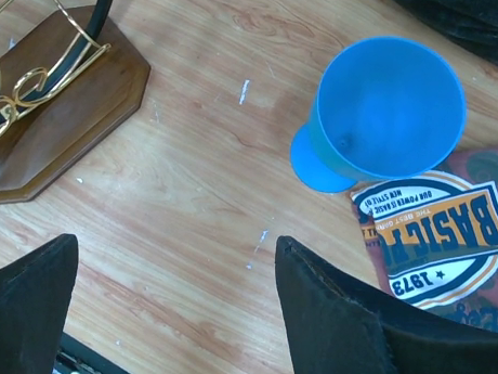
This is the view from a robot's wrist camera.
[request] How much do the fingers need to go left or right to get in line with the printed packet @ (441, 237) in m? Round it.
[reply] 0.22 meters right.
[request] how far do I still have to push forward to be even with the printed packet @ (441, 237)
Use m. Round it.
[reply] Approximately 0.12 meters.
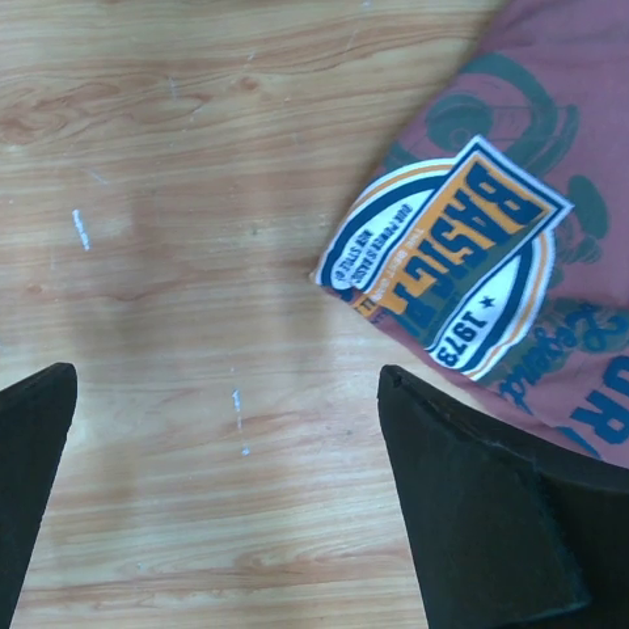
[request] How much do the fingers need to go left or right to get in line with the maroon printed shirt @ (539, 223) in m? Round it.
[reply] 0.16 meters right.
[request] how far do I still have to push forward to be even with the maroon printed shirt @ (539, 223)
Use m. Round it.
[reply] Approximately 0.13 meters.
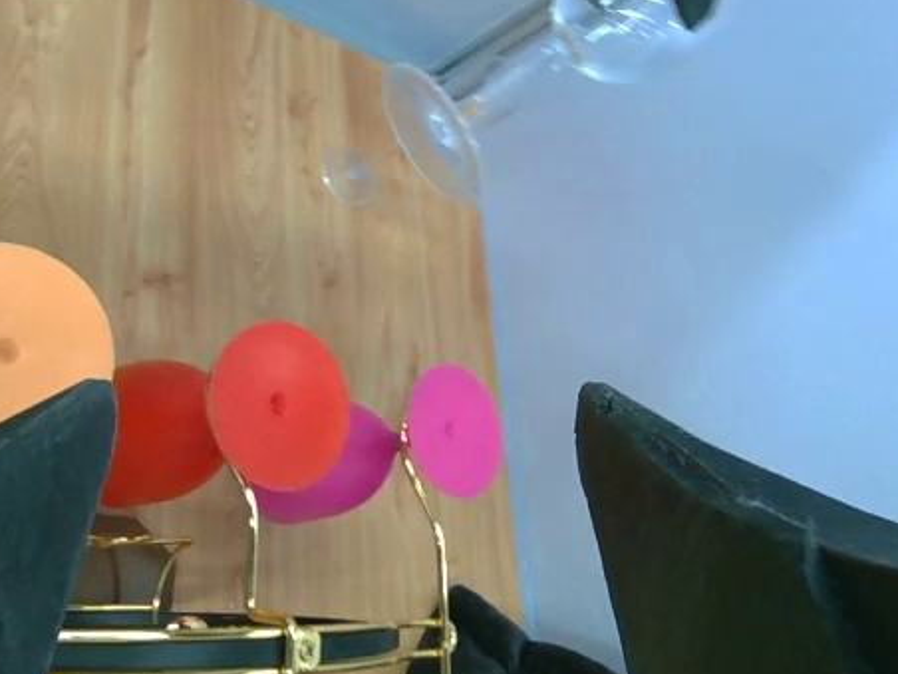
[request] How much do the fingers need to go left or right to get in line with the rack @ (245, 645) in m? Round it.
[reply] 0.04 meters left.
